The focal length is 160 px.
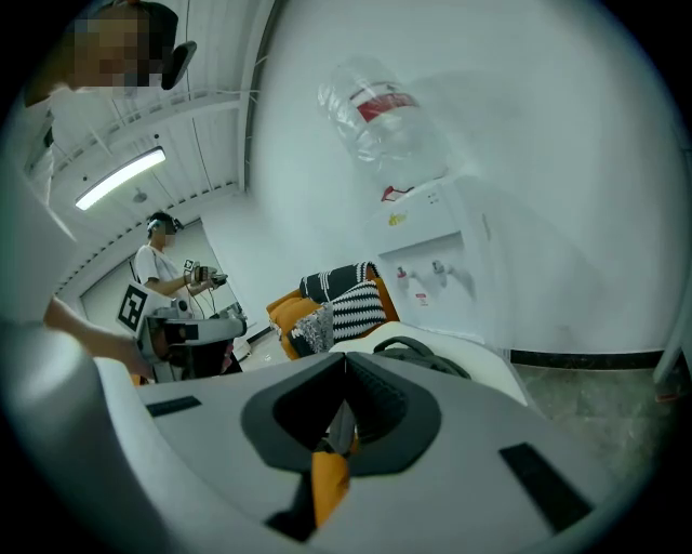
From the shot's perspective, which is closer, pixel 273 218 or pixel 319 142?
pixel 319 142

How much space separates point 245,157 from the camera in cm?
210.9

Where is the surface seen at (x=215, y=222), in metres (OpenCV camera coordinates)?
(-2.477, -0.925, 2.575)

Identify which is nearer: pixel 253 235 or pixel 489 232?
pixel 489 232

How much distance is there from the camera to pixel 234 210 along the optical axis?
8.986 ft

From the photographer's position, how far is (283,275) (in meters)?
2.881

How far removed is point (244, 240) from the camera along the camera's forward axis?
275.7 centimetres

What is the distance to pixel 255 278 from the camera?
2.761 metres

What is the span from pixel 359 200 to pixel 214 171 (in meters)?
2.966

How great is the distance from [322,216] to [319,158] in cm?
43.7

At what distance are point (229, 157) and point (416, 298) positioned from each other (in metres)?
3.309

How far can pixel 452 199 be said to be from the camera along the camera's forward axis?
0.256 metres

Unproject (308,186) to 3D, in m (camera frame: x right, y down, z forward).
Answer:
(-0.296, -0.685, 1.227)

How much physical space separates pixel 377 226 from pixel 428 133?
0.284 m

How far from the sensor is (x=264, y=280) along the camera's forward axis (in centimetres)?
281.8

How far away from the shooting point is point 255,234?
2.848 meters

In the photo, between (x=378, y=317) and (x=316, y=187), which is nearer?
(x=378, y=317)
